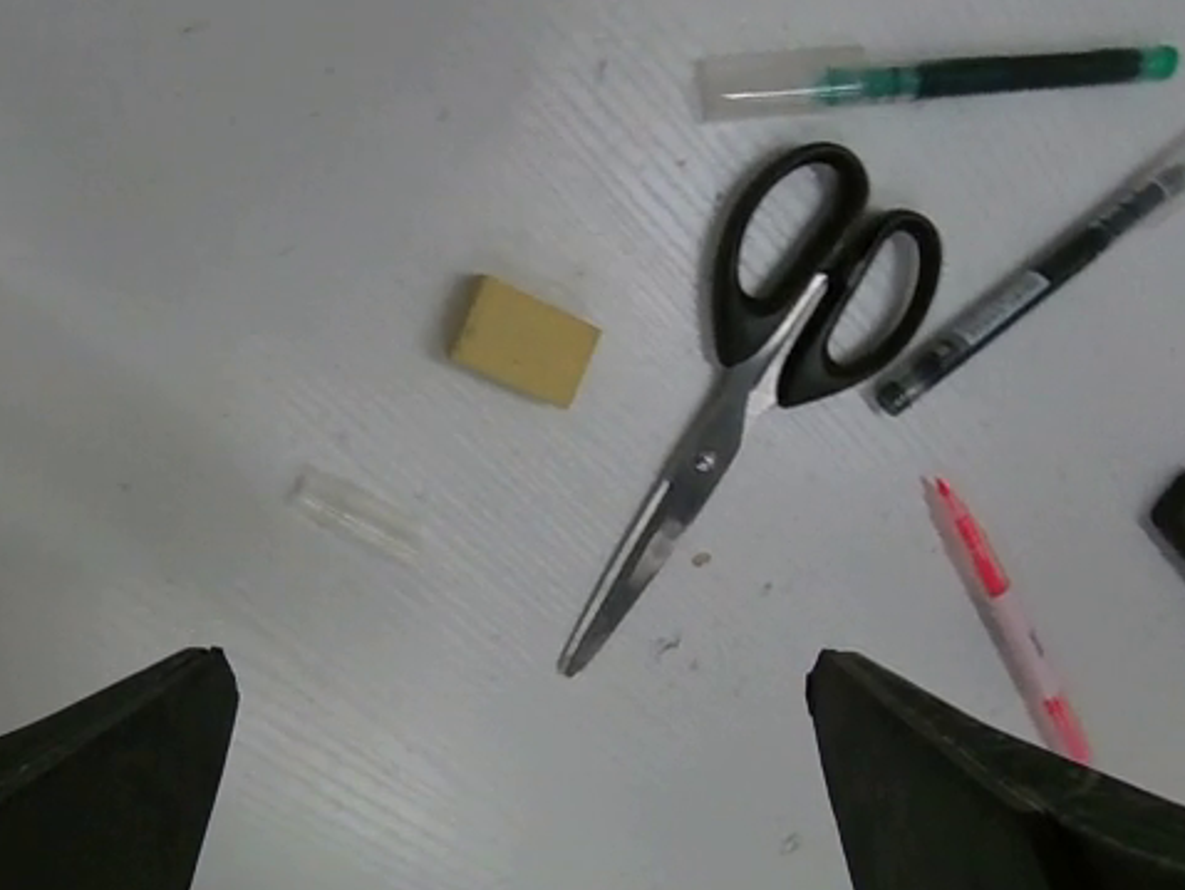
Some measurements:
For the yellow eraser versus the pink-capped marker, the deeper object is the pink-capped marker.
